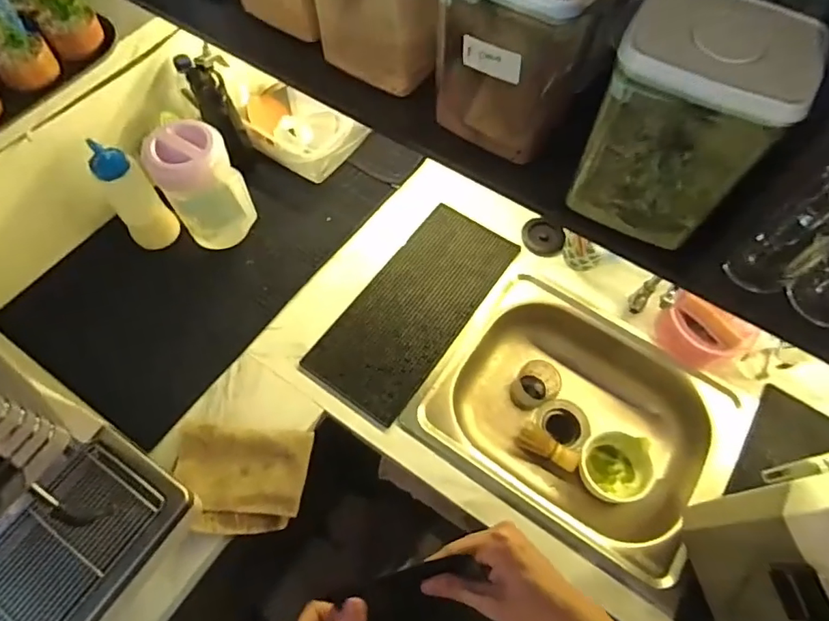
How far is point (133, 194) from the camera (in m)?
0.891
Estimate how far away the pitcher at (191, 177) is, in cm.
93.1
